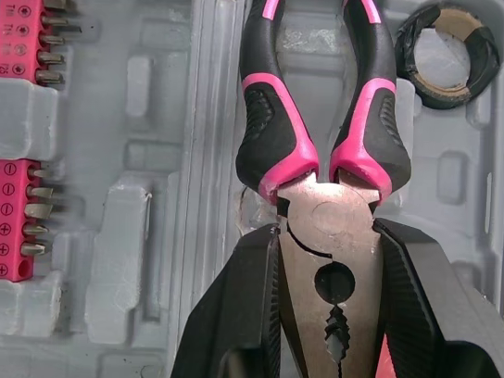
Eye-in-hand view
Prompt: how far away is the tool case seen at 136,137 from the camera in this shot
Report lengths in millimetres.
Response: 154 millimetres.

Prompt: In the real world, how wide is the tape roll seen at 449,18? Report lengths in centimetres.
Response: 4.4 centimetres.

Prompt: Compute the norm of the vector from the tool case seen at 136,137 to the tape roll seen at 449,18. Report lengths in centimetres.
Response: 14.4 centimetres.

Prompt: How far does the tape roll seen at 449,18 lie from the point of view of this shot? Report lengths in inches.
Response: 6.1 inches.

